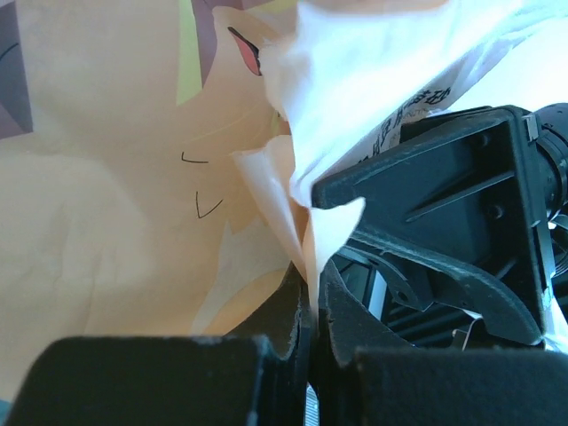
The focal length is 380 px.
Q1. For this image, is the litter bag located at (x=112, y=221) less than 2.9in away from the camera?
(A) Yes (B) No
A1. B

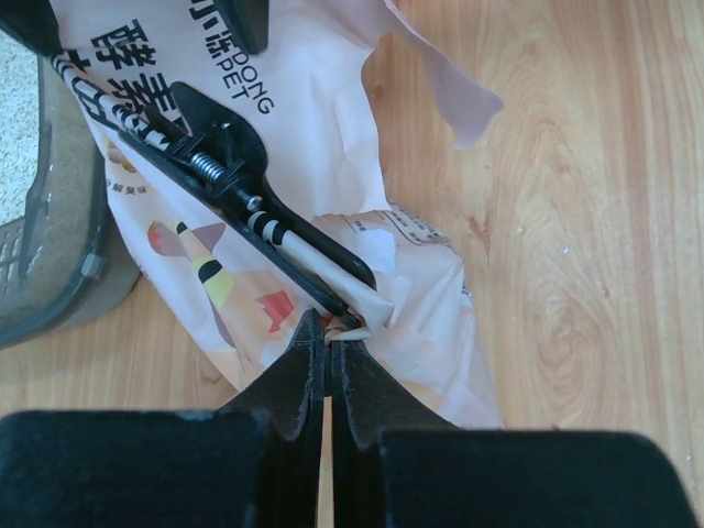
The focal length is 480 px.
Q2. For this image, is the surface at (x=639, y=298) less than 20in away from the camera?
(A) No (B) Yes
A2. B

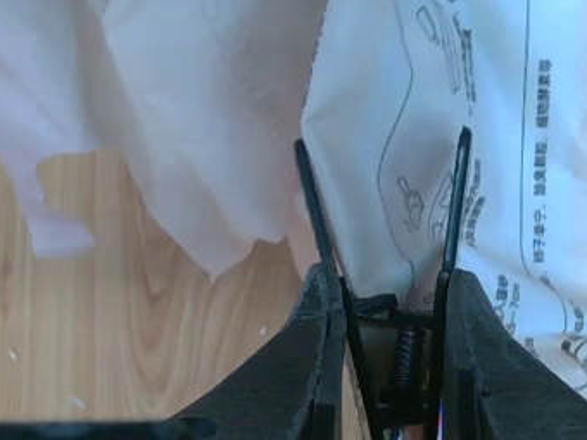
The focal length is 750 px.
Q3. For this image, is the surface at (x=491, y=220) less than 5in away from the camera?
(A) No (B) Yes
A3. A

